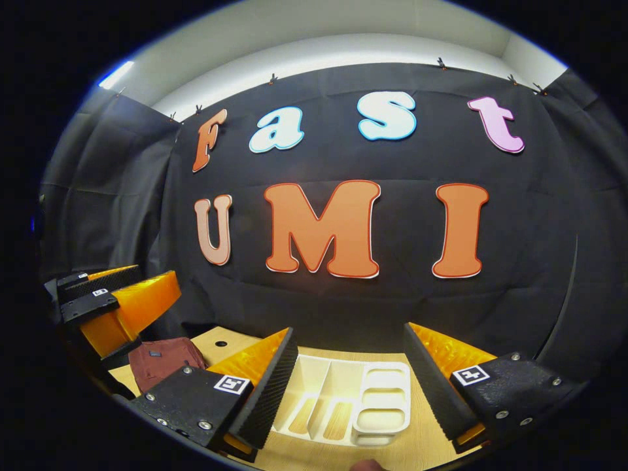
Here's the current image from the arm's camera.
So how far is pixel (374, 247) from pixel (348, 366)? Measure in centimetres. Approx. 34.1 cm.
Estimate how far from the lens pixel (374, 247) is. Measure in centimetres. Approx. 52.9 cm.
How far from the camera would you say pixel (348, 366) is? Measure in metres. Approx. 0.373 m.
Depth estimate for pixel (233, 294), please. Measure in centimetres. Approx. 76.2 cm.
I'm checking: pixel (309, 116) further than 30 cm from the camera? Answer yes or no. Yes.
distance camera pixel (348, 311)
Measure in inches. Approx. 23.3 in.
